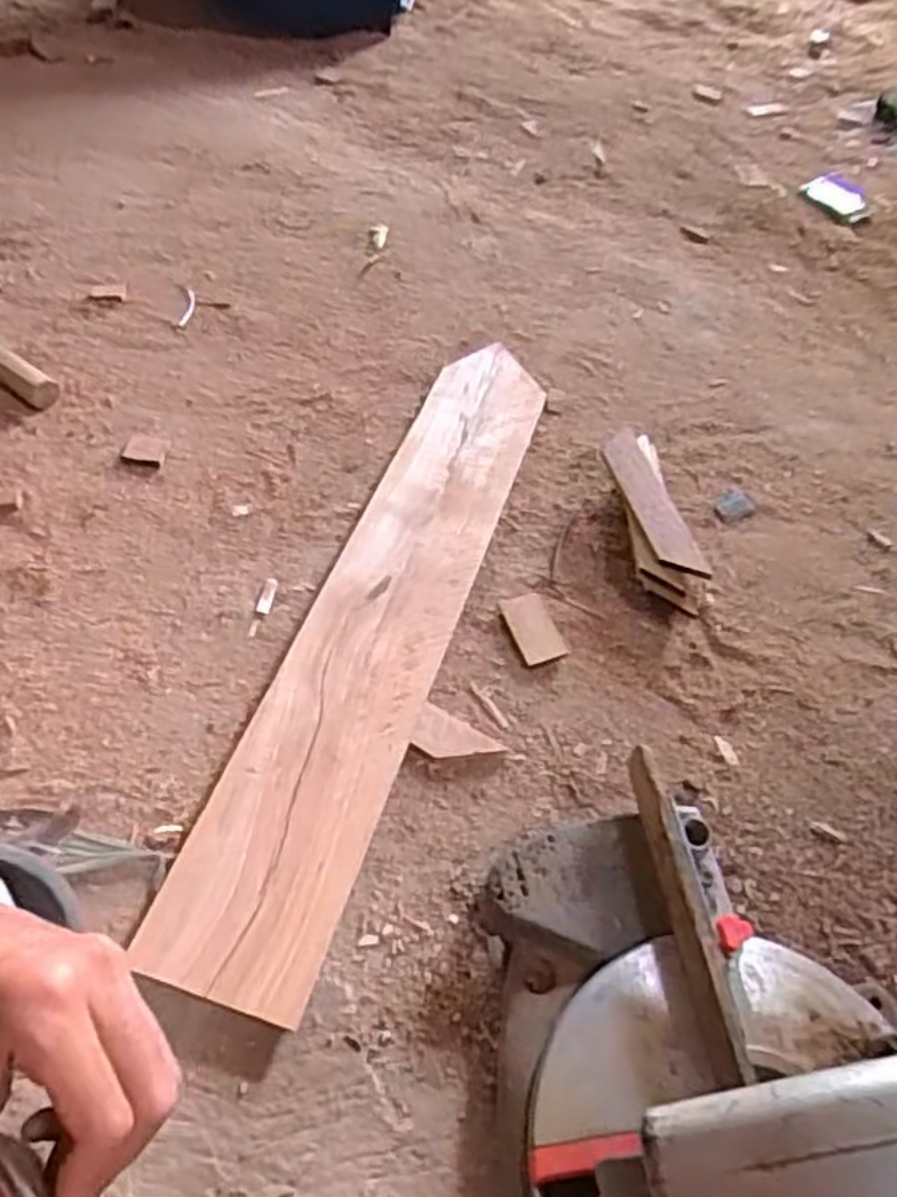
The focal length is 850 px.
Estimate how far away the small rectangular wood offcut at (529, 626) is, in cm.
67.6
